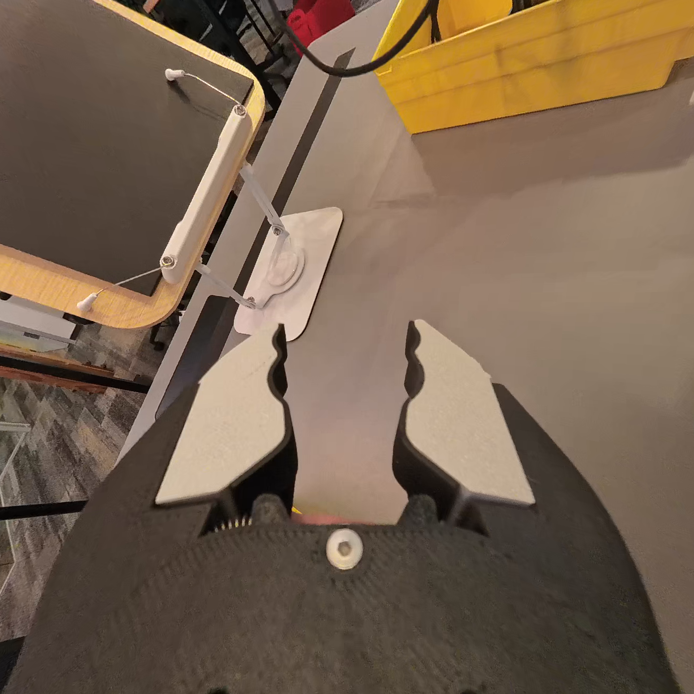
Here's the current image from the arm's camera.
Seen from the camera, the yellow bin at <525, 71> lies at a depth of 291 mm.
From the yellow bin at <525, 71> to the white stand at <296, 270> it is 341 mm.
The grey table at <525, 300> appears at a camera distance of 272 mm.
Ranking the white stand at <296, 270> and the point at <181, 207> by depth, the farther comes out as the white stand at <296, 270>.
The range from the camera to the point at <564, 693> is 36 mm.
